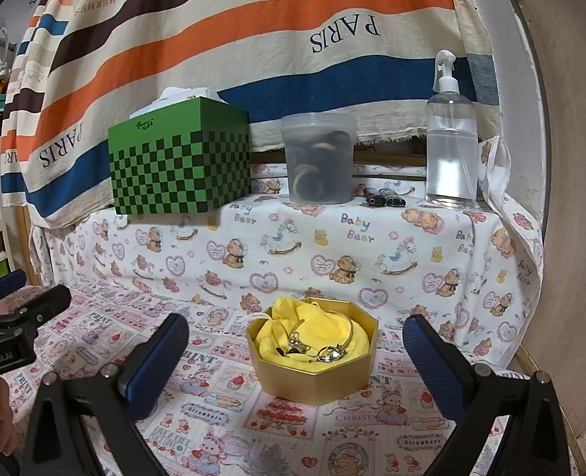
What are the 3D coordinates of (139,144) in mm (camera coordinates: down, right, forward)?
(-120, -195, 264)

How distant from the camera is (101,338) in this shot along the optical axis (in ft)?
0.776

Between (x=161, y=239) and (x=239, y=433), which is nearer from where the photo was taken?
(x=239, y=433)

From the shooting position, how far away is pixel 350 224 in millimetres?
260

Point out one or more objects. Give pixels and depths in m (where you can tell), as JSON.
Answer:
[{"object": "clear tub", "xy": [319, 158]}, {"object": "gold octagonal box", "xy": [315, 381], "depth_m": 0.168}, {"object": "spray bottle", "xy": [451, 145], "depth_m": 0.255}, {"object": "green checkered tissue box", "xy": [181, 166], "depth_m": 0.261}, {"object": "board", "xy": [580, 211]}]

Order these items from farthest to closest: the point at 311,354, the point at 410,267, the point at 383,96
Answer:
the point at 383,96 > the point at 410,267 > the point at 311,354

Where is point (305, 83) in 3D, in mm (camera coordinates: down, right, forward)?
(-228, 18, 324)

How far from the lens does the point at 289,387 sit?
180 millimetres

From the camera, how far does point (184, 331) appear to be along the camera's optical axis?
0.311 feet

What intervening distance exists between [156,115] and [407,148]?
0.377 m

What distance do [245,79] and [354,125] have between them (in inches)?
7.37

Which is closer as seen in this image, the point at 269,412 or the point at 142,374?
the point at 142,374

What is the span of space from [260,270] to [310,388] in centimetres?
16.1

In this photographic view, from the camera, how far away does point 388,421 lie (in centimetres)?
14.9

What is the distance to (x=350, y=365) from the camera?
17.5cm

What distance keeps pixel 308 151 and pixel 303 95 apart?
12.7 cm

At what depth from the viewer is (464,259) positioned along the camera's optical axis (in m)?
0.242

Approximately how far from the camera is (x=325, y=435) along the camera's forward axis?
147 millimetres
